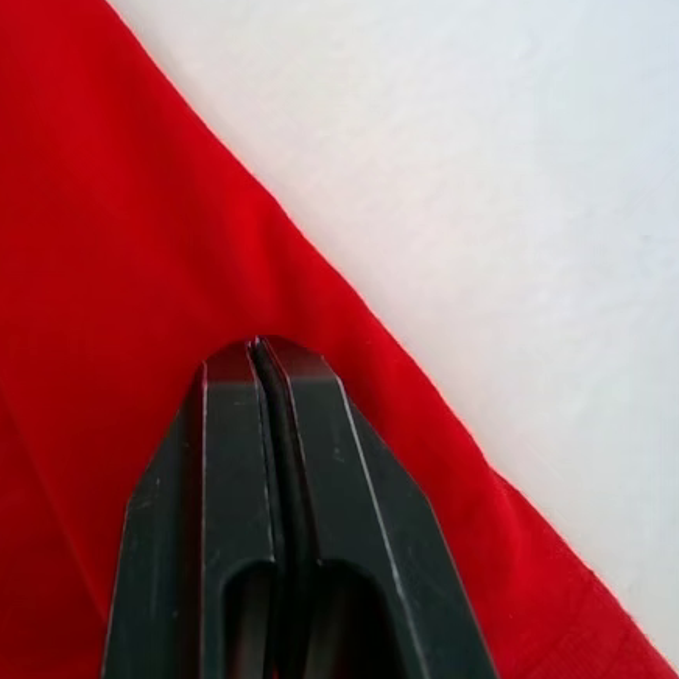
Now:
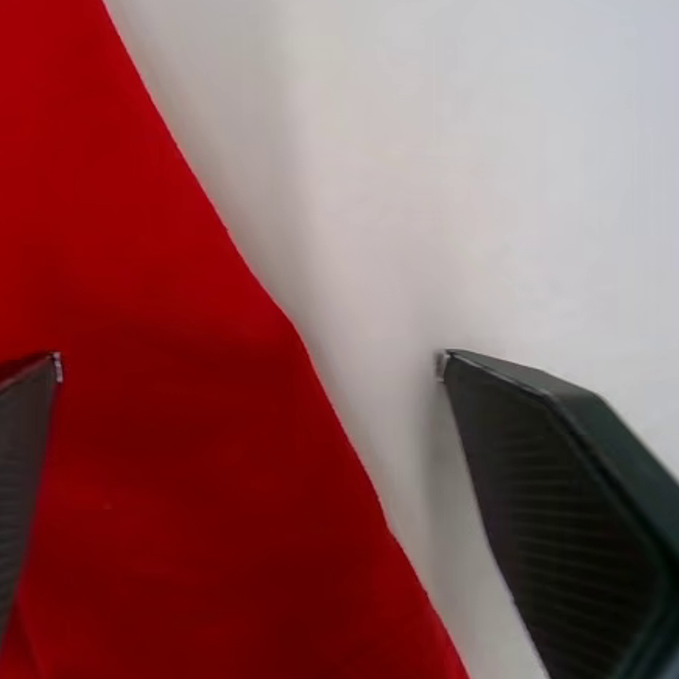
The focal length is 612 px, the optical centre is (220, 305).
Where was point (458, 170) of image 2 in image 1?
[502, 157]
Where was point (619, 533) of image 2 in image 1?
on the gripper
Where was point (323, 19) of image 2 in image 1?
[342, 45]
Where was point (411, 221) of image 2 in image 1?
[471, 210]
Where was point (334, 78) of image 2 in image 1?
[365, 94]
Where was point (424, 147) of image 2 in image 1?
[465, 142]
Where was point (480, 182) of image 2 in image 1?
[525, 165]
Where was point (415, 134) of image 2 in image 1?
[453, 132]
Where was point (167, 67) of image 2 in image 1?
[202, 104]
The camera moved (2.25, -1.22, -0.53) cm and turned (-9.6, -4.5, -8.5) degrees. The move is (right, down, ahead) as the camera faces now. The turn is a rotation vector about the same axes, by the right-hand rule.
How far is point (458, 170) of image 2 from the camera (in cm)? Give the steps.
Match in image 1: (502, 157)
Lens distortion: small
With the camera's turn undone = (502, 157) rotated by (9.6, 4.5, 8.5) degrees = (608, 87)
Parallax in x = 608 - 458 = 150 px
Pixels from centre = 608 - 220 = 388 px
Depth = (focal length × move right - pixels from centre × move ahead) / parallax = (612 × 2.25 - 388 × (-0.53)) / 150 = (1377 - (-205.64)) / 150 = 1582.64 / 150 = 10.6 cm
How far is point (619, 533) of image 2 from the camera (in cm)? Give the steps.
Match in image 1: it moves with the camera, so can't triangulate
Depth by eye ≈ 6.0 cm
